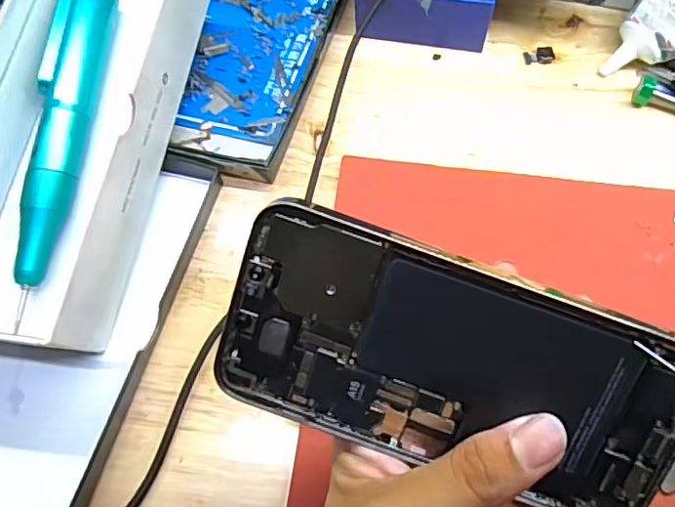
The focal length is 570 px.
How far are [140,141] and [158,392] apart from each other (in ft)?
0.377

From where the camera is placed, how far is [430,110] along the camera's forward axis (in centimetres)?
32.4

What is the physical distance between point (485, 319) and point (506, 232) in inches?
4.55

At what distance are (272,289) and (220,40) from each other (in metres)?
0.203

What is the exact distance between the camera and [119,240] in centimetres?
27.4

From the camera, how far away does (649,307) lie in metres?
0.267

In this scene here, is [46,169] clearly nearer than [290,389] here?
No

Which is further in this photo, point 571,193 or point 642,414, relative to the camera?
point 571,193

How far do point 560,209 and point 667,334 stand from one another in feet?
0.403

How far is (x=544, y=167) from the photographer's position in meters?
0.304

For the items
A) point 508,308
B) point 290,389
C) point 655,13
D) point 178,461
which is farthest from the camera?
point 655,13

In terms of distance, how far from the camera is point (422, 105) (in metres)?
0.326

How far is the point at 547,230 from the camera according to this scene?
0.938 feet

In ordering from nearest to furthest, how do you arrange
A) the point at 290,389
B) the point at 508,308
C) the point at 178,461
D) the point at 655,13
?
the point at 508,308 < the point at 290,389 < the point at 178,461 < the point at 655,13

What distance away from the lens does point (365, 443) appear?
21.3 cm

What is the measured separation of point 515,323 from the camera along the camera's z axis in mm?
184

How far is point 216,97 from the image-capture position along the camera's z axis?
325mm

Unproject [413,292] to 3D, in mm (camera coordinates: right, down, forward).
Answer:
(26, 12, 188)

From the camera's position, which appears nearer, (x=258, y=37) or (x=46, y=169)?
(x=46, y=169)

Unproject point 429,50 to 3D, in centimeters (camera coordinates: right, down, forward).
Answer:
(5.7, -12.6, 33.7)

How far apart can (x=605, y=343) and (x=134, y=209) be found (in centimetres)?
21.4

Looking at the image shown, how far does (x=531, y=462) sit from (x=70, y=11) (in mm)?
298

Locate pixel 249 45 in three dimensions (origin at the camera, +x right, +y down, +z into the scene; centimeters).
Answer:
(-5.2, -12.5, 33.7)
